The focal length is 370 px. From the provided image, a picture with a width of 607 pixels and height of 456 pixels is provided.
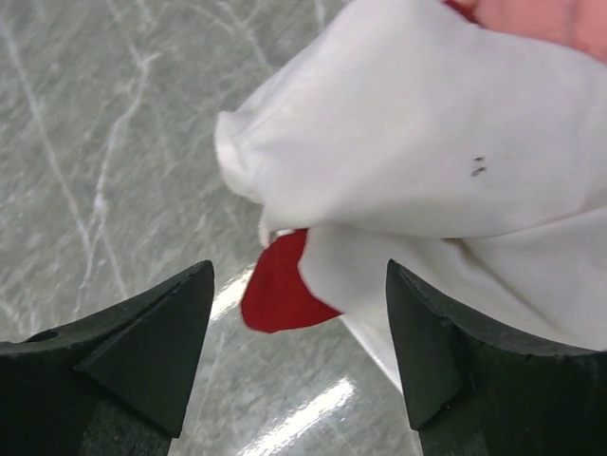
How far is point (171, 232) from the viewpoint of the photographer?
1.104 feet

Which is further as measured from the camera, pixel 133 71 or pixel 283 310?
pixel 133 71

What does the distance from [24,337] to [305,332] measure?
275 mm

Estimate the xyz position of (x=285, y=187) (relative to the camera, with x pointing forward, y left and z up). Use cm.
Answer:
(16.8, 1.1, 1.7)

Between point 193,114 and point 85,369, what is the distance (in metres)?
0.31

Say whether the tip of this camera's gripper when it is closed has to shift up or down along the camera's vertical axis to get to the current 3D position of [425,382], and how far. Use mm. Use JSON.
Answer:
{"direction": "down", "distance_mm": 22}

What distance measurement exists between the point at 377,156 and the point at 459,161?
34 mm

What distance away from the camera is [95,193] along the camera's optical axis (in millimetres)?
349

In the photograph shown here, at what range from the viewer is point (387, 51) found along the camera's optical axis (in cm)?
16.1

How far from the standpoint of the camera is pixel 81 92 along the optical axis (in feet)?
1.16

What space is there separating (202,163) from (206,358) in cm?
17.3

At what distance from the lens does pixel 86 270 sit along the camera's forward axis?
348 mm

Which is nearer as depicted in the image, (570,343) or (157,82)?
(570,343)

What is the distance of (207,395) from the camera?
12.87 inches

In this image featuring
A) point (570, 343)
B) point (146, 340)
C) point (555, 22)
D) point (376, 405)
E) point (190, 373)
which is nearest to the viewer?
point (146, 340)

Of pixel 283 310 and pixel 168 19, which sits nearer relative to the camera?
pixel 283 310

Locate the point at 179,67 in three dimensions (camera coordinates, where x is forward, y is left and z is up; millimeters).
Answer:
(341, 121, 146)

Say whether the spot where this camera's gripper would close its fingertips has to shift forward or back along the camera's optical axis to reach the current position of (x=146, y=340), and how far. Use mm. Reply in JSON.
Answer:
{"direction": "back", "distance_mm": 59}

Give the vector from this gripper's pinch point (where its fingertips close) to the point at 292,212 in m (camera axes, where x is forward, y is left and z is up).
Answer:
(0.017, 0.003, 0.025)

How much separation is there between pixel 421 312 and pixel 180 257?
0.28 meters

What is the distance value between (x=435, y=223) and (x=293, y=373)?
212 mm

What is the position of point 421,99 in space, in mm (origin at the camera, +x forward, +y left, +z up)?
(156, -46, 53)

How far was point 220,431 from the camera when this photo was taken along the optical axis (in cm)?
32.4

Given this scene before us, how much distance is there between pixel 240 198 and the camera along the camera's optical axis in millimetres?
328

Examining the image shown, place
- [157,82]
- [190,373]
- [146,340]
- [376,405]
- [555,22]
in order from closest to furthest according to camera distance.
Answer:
1. [146,340]
2. [190,373]
3. [555,22]
4. [376,405]
5. [157,82]

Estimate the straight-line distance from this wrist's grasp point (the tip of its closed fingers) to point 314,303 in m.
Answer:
0.07

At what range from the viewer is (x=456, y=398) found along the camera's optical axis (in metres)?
0.08
